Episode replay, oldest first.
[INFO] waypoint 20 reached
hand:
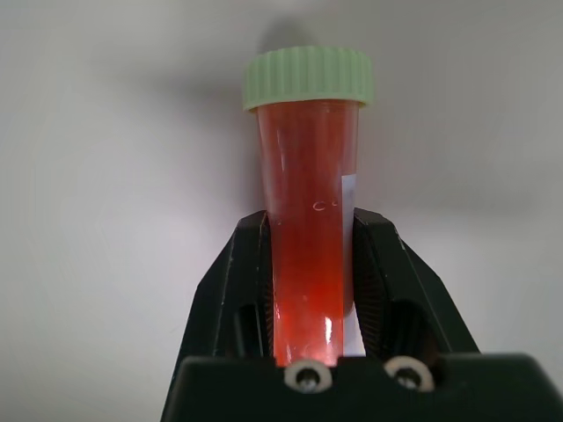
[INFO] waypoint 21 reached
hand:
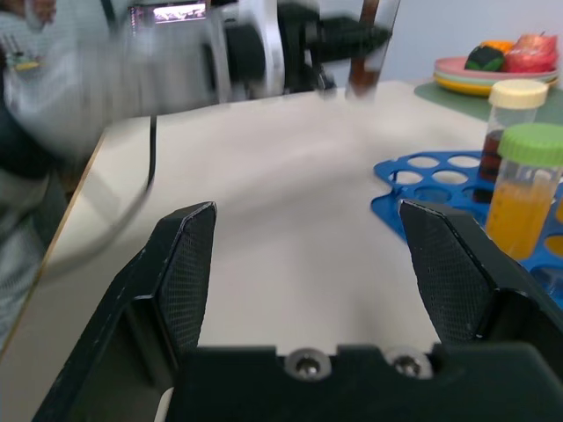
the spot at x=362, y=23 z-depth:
24 centimeters
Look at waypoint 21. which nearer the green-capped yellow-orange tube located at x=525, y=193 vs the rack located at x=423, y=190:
the green-capped yellow-orange tube
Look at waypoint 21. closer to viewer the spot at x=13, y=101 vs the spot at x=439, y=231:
the spot at x=439, y=231
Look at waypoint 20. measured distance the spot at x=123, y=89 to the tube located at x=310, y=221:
7 centimeters
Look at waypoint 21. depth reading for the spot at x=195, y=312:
8 centimeters
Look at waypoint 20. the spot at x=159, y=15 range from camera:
10 centimeters
